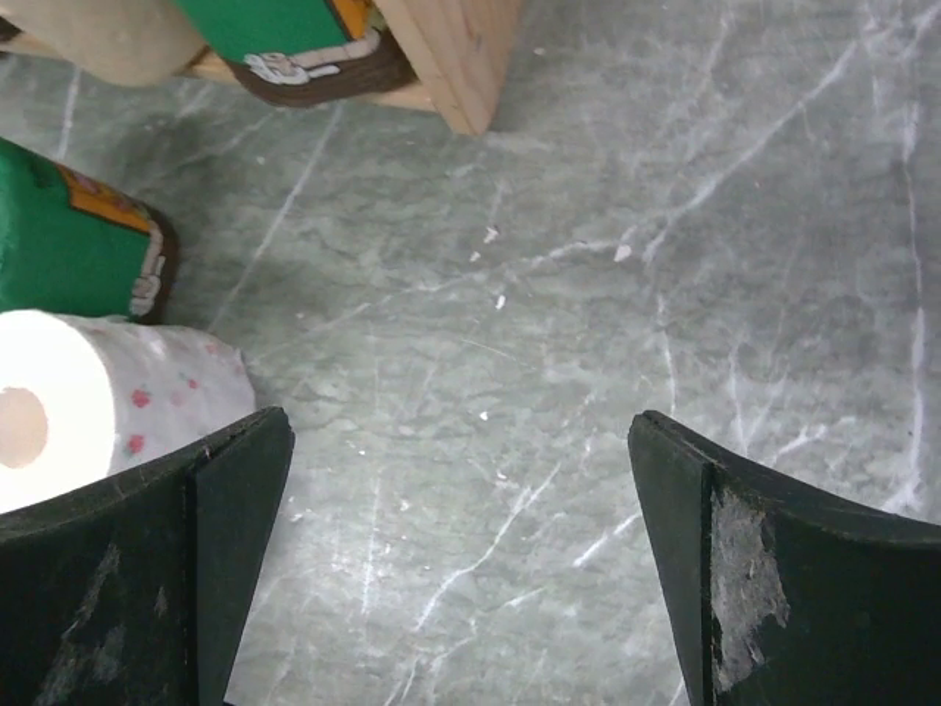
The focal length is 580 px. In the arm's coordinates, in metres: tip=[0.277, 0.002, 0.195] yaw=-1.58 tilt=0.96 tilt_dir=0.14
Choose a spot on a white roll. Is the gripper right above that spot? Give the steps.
White roll: pixel (103, 396)
Spot straight below the gripper: (544, 397)
Gap right in the image ≈ -0.188 m
Gap up in the image ≈ 0.000 m
Image right, in the arm's axes = (cos(yaw), sin(yaw)) = (cos(-1.58), sin(-1.58)) = (-0.009, -1.000)
Image up, in the arm's axes = (-sin(yaw), cos(yaw)) = (1.000, -0.009)
Move = gap right × image right + gap up × image up = -0.188 × (-0.009, -1.000) + 0.000 × (1.000, -0.009) = (0.002, 0.188) m
Target = tip + move = (0.277, 0.002) + (0.002, 0.188) = (0.279, 0.190) m
Distance to move = √(0.002² + 0.188²) = 0.188 m
Lined up (within 0.02 m)? 0.188 ≥ 0.02, so no
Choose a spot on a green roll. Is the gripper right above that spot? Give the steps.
Green roll: pixel (86, 250)
Spot straight below the gripper: (544, 397)
Gap right in the image ≈ -0.244 m
Gap up in the image ≈ 0.079 m
Image right, in the arm's axes = (cos(yaw), sin(yaw)) = (cos(-1.58), sin(-1.58)) = (-0.009, -1.000)
Image up, in the arm's axes = (-sin(yaw), cos(yaw)) = (1.000, -0.009)
Move = gap right × image right + gap up × image up = -0.244 × (-0.009, -1.000) + 0.079 × (1.000, -0.009) = (0.081, 0.243) m
Target = tip + move = (0.277, 0.002) + (0.081, 0.243) = (0.358, 0.245) m
Distance to move = √(0.081² + 0.243²) = 0.256 m
Lined up (within 0.02 m)? 0.256 ≥ 0.02, so no
